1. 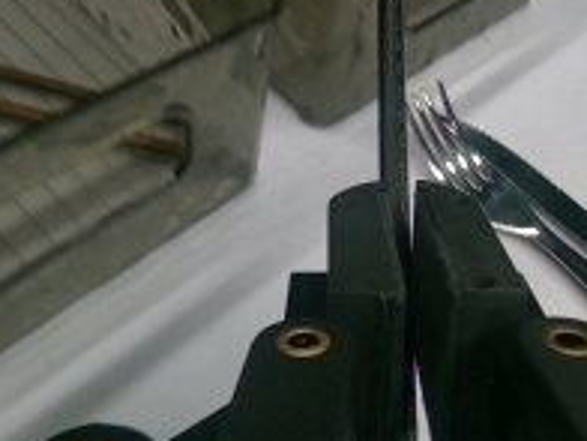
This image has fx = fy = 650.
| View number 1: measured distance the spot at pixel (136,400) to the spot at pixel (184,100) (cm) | 8.4 |
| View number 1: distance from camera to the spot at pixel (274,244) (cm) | 21.7 |
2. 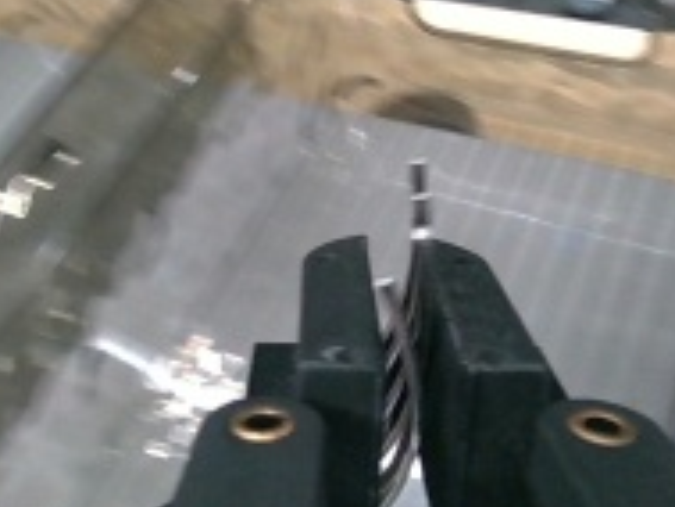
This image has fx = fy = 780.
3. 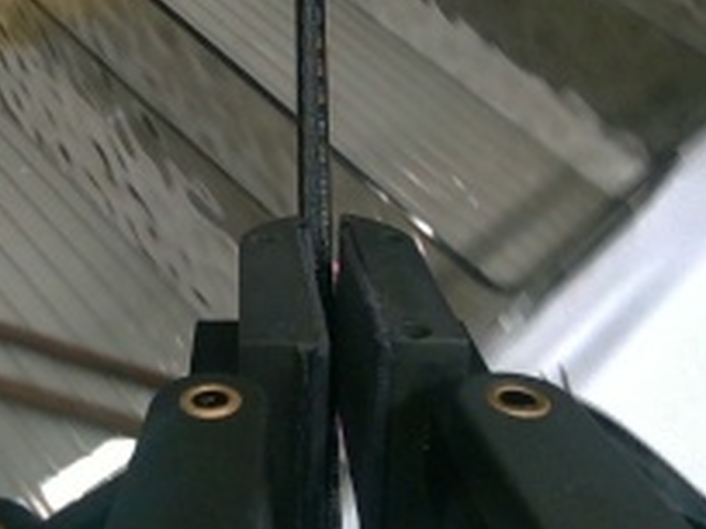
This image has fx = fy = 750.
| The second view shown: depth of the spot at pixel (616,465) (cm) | 6.5 |
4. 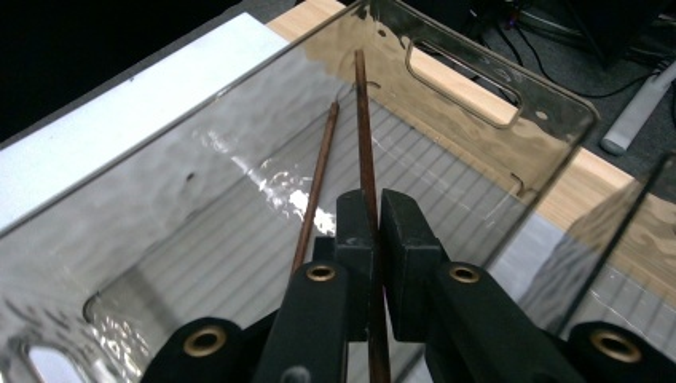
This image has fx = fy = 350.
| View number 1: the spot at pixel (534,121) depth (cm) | 26.6 |
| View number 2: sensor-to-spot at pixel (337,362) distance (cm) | 7.7 |
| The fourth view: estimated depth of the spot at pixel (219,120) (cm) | 19.1 |
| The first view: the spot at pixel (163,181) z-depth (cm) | 18.6 |
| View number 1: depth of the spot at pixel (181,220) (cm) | 20.8 |
